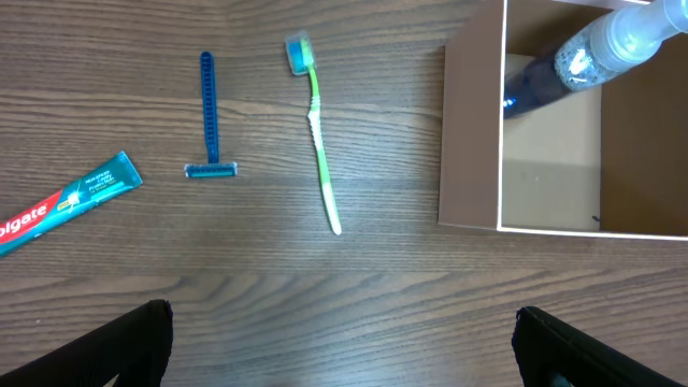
Query: Passing an item from the spot of the bottle at pixel (619, 41) to the spot of the green toothbrush at pixel (299, 48), which image direction does it move: right or left? Format: JSON
Result: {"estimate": "left"}
Query: A puck slides from the blue razor at pixel (213, 170) horizontally toward the right border of the image. Will it go over the image's central vertical line? Format: JSON
Result: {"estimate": "yes"}
Query: Compared with the bottle at pixel (619, 41), which side edge of the frame is the toothpaste tube at pixel (113, 178) closer to, right or left? Format: JSON
Result: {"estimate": "left"}
Query: If the toothpaste tube at pixel (113, 178) got shoved toward the green toothbrush at pixel (299, 48), would it move to the right from the camera's view? Format: JSON
Result: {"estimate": "yes"}
